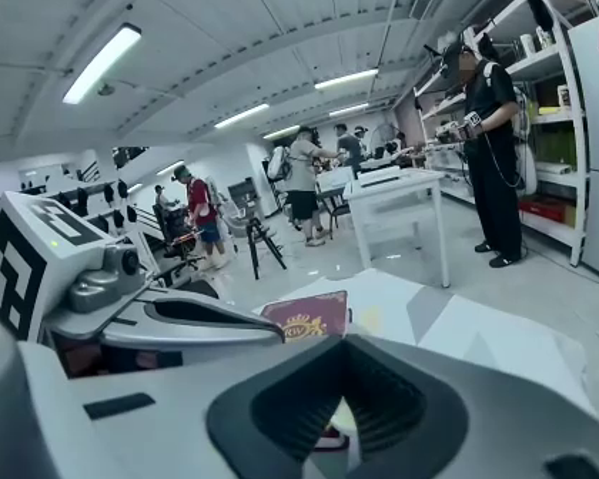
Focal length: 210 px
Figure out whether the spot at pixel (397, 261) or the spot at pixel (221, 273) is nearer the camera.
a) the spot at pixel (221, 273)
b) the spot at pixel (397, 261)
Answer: b)
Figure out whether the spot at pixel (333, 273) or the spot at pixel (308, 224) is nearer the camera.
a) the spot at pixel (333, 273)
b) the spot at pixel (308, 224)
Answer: a)
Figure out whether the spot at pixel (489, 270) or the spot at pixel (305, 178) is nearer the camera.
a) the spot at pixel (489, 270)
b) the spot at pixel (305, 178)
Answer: a)
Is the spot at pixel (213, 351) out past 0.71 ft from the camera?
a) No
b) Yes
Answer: a)
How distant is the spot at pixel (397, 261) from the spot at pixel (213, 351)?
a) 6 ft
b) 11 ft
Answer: a)
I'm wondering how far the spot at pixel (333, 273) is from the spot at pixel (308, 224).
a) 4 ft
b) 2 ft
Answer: a)
